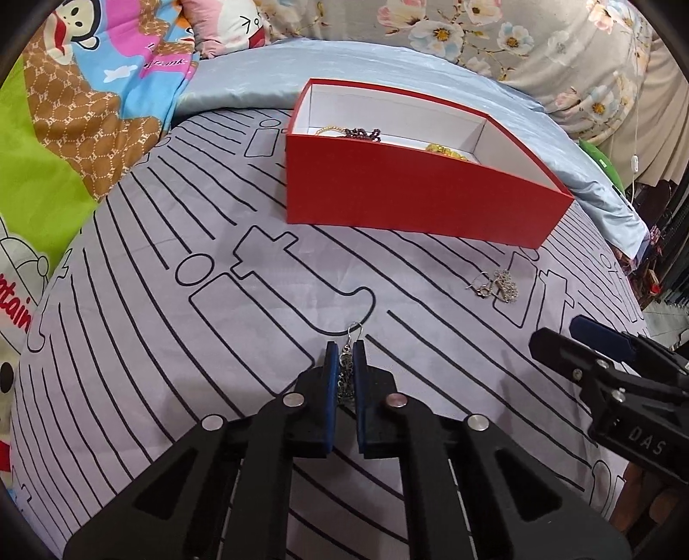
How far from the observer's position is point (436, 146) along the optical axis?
0.27 metres

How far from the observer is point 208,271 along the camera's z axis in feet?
0.47

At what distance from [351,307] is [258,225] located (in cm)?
8.6

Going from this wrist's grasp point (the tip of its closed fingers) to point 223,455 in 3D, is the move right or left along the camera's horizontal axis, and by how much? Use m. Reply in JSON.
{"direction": "left", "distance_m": 0.034}

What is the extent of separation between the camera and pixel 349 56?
548 millimetres

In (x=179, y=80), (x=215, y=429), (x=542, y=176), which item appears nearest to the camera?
(x=215, y=429)

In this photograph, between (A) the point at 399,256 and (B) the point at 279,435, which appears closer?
(B) the point at 279,435

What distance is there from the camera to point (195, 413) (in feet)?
0.32

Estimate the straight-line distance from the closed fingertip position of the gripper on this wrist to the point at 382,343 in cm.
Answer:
2.0

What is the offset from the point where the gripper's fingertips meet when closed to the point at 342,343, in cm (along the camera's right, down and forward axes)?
(-0.1, -0.3, 0.1)

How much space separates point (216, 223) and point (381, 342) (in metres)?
0.14

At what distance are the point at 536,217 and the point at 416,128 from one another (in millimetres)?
187

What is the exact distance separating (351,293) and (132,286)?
13.9 centimetres

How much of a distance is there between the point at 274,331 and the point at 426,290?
0.09 meters

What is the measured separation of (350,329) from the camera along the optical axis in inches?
5.39

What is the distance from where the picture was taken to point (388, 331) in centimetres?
13.9

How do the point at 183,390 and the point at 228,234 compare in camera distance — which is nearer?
the point at 183,390

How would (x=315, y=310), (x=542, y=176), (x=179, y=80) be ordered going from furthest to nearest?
(x=179, y=80)
(x=542, y=176)
(x=315, y=310)

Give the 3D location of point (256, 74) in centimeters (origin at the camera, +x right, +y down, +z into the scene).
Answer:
(-14.7, -34.5, 32.7)

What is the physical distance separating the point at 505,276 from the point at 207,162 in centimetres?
27.8

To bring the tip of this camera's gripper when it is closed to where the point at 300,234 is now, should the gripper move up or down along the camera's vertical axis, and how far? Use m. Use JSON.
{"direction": "up", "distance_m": 0.064}

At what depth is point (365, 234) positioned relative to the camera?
6.96 inches

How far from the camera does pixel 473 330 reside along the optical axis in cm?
14.5

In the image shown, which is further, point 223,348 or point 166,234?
point 166,234

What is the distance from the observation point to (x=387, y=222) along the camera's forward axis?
0.18 metres

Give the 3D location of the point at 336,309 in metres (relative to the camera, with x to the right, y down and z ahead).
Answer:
(-0.005, 0.015, 0.142)

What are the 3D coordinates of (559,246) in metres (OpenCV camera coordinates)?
(0.228, -0.036, 0.212)
